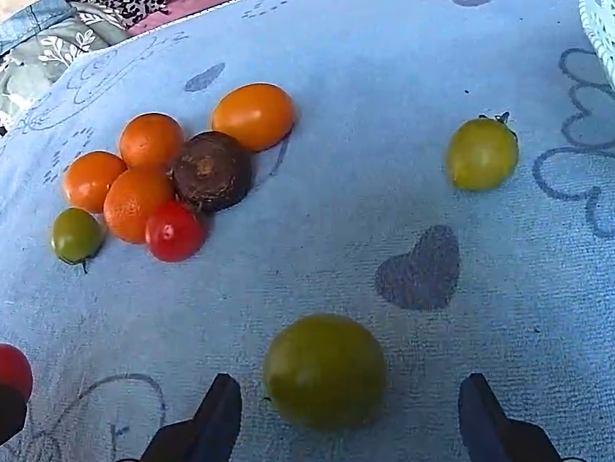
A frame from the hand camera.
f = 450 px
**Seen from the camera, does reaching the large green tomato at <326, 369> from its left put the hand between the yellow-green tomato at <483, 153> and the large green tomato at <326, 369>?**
no

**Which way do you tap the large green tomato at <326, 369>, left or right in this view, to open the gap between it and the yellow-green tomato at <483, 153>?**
left

